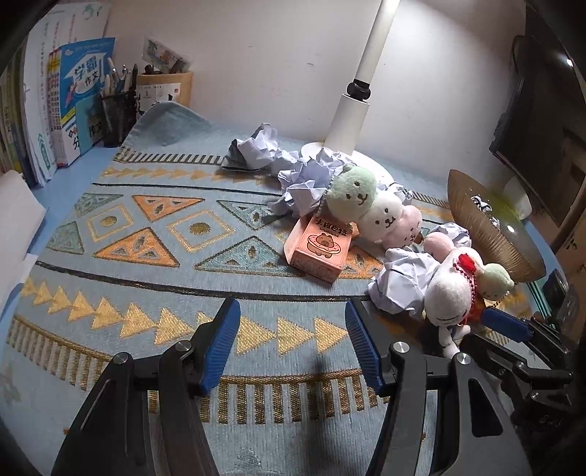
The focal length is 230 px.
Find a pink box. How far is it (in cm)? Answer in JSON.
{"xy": [318, 245], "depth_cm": 17.9}
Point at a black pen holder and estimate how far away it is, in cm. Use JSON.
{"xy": [119, 108], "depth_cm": 23.8}
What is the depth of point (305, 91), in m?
0.326
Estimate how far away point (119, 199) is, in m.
0.192
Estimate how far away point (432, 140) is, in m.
0.391
